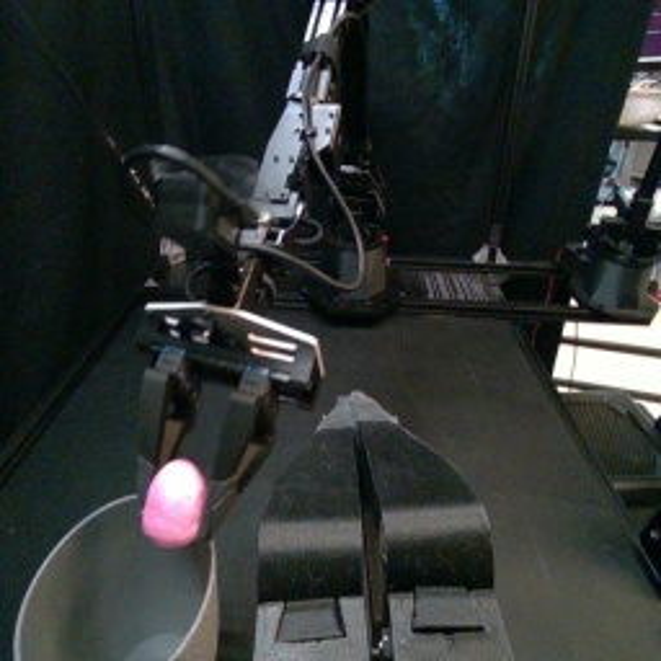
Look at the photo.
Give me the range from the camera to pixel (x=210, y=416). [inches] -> It's about 21.7 in away.
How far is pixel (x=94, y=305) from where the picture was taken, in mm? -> 692 mm or so.
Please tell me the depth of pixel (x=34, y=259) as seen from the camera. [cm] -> Depth: 56.9 cm.
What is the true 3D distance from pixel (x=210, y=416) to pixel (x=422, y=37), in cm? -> Straight line: 70.7 cm.
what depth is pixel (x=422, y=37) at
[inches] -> Its depth is about 32.8 in.
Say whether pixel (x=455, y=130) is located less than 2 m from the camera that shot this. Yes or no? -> yes
